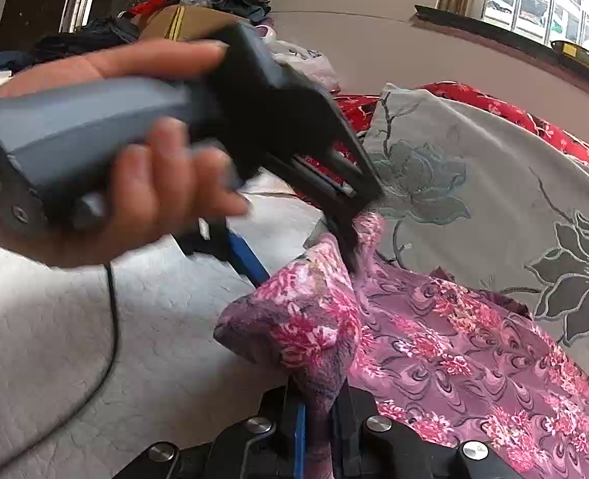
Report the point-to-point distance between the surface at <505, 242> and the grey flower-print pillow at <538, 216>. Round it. roughly 5 centimetres
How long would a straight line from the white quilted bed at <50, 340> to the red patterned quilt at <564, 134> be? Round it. roughly 66 centimetres
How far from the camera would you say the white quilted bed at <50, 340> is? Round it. roughly 20 centimetres
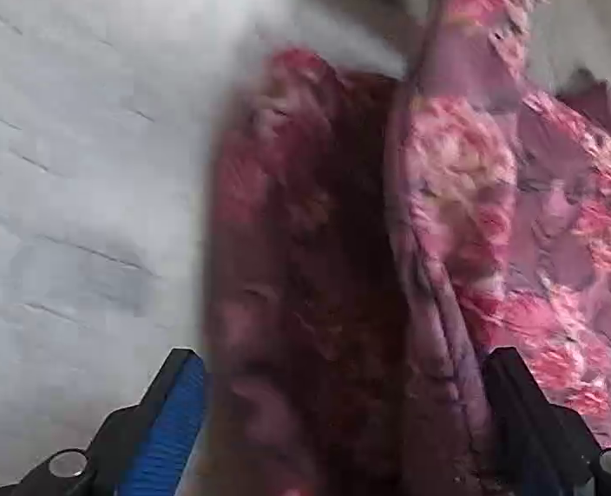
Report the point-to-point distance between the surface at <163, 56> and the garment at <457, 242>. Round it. roughly 12 centimetres
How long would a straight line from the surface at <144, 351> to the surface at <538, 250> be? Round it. roughly 15 centimetres
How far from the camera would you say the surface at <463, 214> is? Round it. roughly 13 centimetres
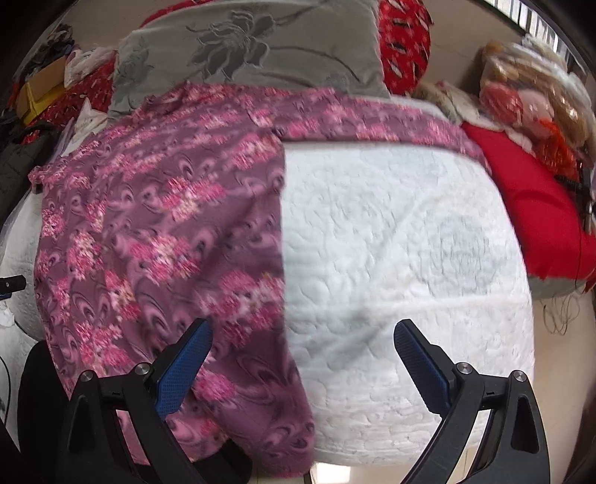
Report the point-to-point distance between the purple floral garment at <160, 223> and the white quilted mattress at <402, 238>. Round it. roughly 23 centimetres
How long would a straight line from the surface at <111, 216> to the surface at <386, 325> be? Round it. roughly 27 centimetres
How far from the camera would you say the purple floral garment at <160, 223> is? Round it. roughly 19 centimetres
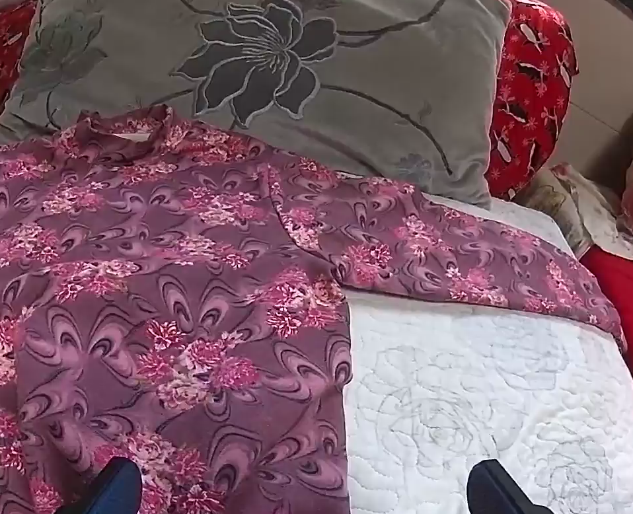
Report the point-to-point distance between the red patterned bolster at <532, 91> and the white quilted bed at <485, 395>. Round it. roughly 49 centimetres
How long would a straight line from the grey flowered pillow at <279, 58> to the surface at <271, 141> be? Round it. roughly 10 centimetres
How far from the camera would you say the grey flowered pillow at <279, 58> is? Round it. roughly 41 centimetres
